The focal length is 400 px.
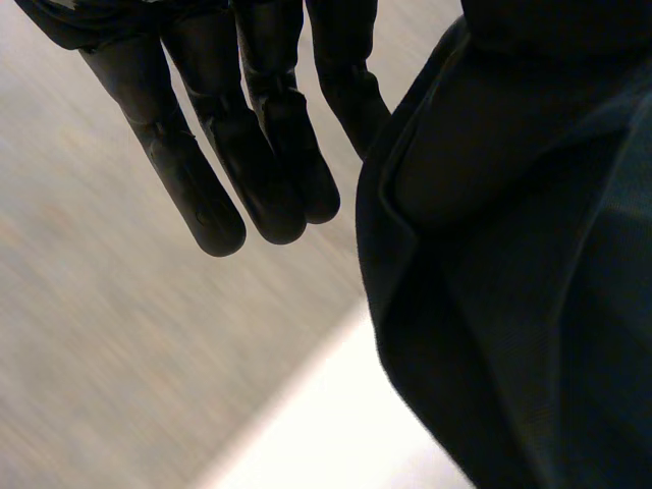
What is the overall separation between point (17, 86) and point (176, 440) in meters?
0.522

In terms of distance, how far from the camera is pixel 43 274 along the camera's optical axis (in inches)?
20.32

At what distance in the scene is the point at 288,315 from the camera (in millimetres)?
621

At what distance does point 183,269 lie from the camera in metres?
0.574

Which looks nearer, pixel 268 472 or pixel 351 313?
pixel 268 472

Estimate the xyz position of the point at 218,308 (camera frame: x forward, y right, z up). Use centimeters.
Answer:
(58.7, -15.9, -8.8)

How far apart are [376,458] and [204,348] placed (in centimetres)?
29.9

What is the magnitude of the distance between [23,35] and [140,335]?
1.400 ft

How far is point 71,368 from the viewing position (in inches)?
20.52

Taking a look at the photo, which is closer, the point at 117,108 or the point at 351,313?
the point at 117,108

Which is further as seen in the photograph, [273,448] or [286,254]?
[286,254]

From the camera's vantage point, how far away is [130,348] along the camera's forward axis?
1.790 ft

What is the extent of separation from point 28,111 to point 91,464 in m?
0.472

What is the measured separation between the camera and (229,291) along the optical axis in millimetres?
593

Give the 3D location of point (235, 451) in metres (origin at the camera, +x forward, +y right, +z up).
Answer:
(0.578, -0.133, -0.297)

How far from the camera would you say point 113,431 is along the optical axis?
53.3 centimetres

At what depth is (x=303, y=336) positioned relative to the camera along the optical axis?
62.7 cm

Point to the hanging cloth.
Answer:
(530,265)
